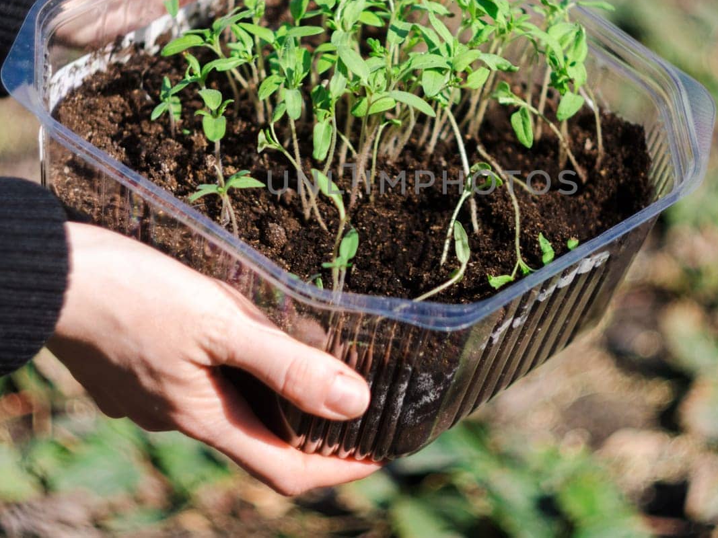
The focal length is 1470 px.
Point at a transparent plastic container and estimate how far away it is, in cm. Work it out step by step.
Position in the image: (352, 329)
Edges: (24, 33), (605, 308)
Apparent span = √((605 − 24)² + (308 − 33)²) = 643 px
Physical span ≈ 24.5 cm
Distance = focal length × physical span ÷ apparent span = 1470 × 24.5 ÷ 643 = 56.0 cm
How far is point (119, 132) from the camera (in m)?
0.57
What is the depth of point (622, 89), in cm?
61.4
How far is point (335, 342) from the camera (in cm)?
52.8
